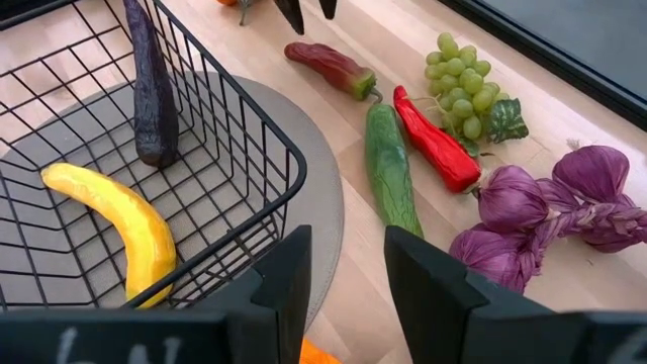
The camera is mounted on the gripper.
To get the dark purple eggplant near (156,111) to the position of the red pepper near (439,147), move it in camera terms 0.270 m to the right, 0.033 m down and 0.007 m forward.
In this photo, the way the dark purple eggplant near (156,111) must go, left or right, to reach the cucumber near (385,153) is right.
